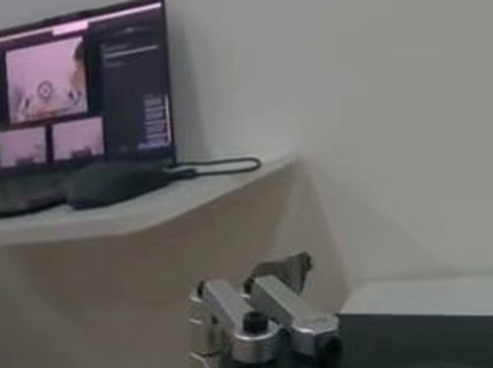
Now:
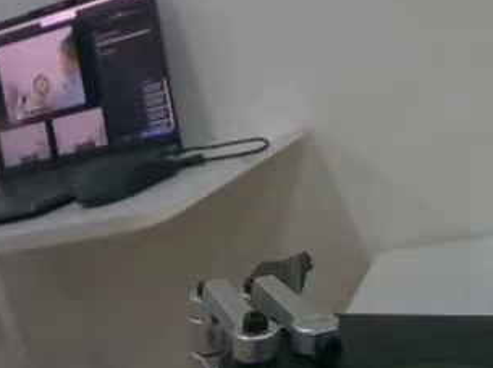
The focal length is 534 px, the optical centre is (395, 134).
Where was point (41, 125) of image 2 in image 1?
[40, 129]
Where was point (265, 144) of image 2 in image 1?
[257, 164]
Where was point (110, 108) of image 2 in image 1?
[110, 119]
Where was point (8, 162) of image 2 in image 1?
[4, 162]
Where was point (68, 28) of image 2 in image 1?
[79, 38]
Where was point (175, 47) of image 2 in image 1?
[180, 65]
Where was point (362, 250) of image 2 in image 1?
[343, 280]
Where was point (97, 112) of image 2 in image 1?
[97, 121]
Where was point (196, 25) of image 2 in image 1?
[203, 45]
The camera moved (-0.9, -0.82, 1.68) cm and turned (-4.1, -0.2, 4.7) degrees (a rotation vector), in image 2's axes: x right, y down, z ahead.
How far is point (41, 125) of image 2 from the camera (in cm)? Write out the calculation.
Match in image 1: (40, 129)
Lens distortion: small
With the camera's turn undone = (40, 129) rotated by (4.1, 0.2, -4.7) degrees = (41, 120)
Disparity in y = 120 - 125 = -5 px, too small to triangulate
Depth by eye ~ 81.7 cm
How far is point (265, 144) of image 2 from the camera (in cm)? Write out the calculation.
Match in image 1: (257, 164)
Lens distortion: small
With the camera's turn undone = (257, 164) rotated by (4.1, 0.2, -4.7) degrees = (261, 137)
Disparity in y = 137 - 144 = -7 px, too small to triangulate
Depth by eye ~ 61.4 cm
